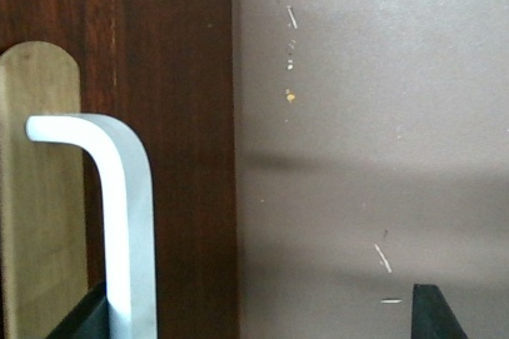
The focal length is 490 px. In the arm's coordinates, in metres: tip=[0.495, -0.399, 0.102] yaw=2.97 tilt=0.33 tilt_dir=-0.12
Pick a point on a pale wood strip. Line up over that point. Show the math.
Pale wood strip: pixel (36, 180)
Going straight down, the gripper lands at: (348, 203)
Gap right in the image: about -0.058 m
Gap up in the image: about 0.045 m
Image right, in the arm's axes = (cos(yaw), sin(yaw)) = (cos(2.97), sin(2.97)) = (-0.985, 0.171)
Image up, in the arm's axes = (-sin(yaw), cos(yaw)) = (-0.171, -0.985)
Move = gap right * image right + gap up * image up = -0.058 * (-0.985, 0.171) + 0.045 * (-0.171, -0.985) = (0.049, -0.054) m
New position = tip + move = (0.495, -0.399) + (0.049, -0.054) = (0.544, -0.453) m
Distance to move = sqrt(0.049^2 + (-0.054)^2) = 0.073 m
Lined up before the move (within 0.02 m)? 0.073 >= 0.02, so no
